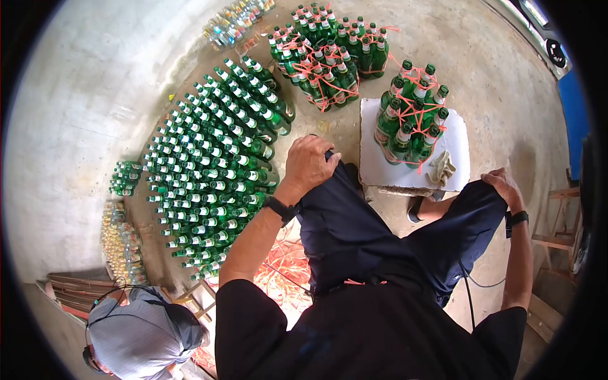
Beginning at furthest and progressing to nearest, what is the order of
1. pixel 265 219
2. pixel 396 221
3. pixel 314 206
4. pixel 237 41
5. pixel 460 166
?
pixel 237 41
pixel 396 221
pixel 460 166
pixel 314 206
pixel 265 219

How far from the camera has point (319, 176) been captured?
0.383 m

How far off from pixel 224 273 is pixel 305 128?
29.70 inches

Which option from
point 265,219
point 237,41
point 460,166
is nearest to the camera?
point 265,219

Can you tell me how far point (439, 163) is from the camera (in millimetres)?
548

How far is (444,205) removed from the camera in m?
0.523

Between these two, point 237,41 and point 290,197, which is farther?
point 237,41

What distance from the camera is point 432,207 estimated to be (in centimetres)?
59.6

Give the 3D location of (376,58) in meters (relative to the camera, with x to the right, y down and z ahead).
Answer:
(0.356, -0.580, 0.714)

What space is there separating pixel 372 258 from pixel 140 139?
70.32 inches

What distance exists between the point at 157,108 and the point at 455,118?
1.895 metres

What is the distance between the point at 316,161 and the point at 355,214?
163mm

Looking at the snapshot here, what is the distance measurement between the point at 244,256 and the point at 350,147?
68.9cm

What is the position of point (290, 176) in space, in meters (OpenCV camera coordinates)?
(-0.019, -0.015, 0.401)

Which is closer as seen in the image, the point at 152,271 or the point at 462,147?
the point at 462,147

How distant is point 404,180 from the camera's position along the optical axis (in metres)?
0.603

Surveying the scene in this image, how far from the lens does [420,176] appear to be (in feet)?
1.917

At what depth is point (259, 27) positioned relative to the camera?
1121 millimetres

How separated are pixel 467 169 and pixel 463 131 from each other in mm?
148

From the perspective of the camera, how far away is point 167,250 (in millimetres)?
1129

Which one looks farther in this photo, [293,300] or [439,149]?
[293,300]

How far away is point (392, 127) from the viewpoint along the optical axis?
472 millimetres

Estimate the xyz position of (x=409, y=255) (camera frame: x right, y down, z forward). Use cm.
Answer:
(26.2, 17.0, 38.7)
